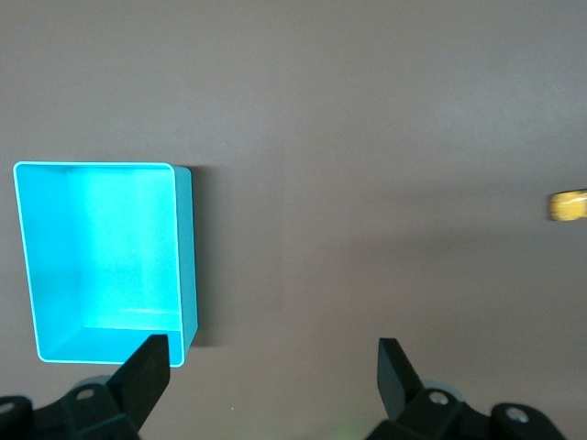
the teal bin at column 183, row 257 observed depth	571 mm
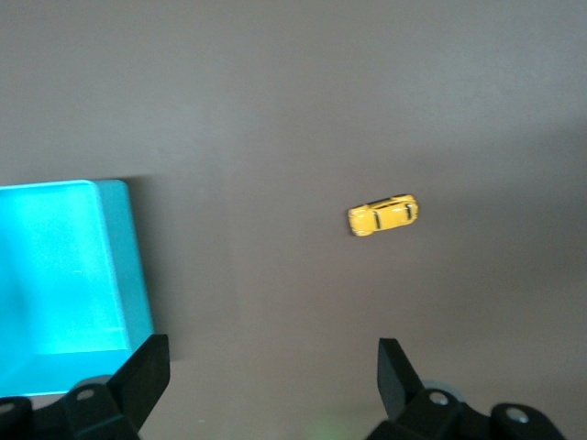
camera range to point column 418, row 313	613 mm
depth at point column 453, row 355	630 mm
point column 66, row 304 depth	617 mm
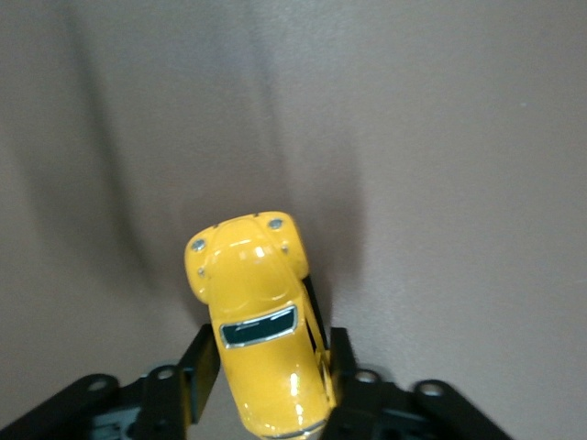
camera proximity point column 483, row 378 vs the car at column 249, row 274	The car at column 249, row 274
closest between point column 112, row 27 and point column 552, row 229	Point column 112, row 27
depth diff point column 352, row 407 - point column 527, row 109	-54 mm
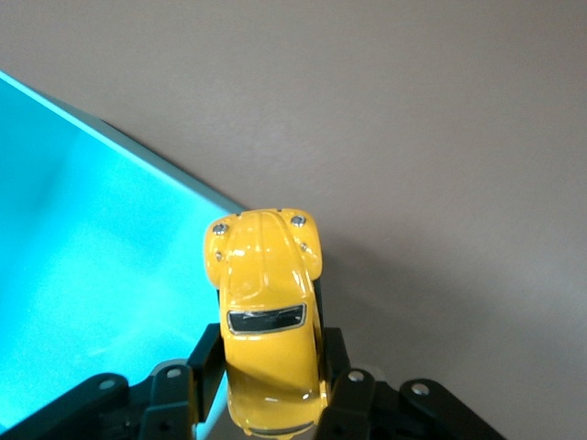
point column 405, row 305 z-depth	290 mm
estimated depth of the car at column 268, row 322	133 mm
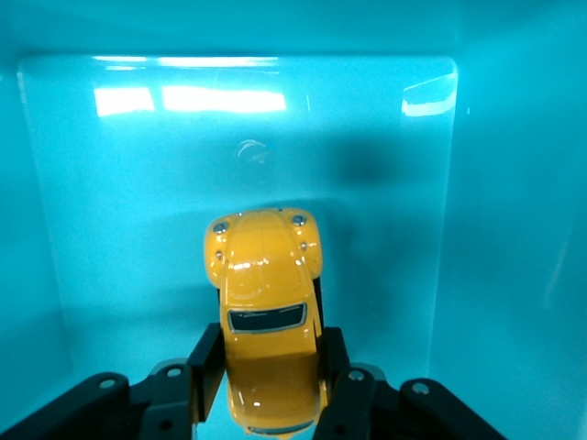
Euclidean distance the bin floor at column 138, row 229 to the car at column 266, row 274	98 mm
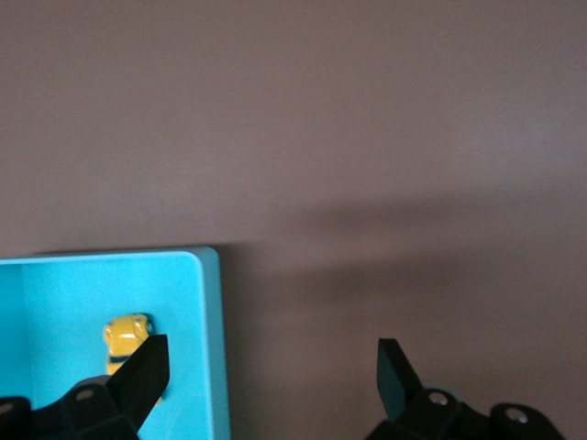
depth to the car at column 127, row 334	375 mm
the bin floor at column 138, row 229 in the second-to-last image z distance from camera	193 mm
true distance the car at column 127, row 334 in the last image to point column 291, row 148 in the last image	265 mm
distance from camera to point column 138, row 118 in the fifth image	178 mm
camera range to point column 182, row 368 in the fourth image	118 mm
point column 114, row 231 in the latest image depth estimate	390 mm
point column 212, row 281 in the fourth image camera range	144 mm
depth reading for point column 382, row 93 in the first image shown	570 mm
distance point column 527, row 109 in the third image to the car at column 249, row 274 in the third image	133 mm
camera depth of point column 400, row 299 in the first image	630 mm
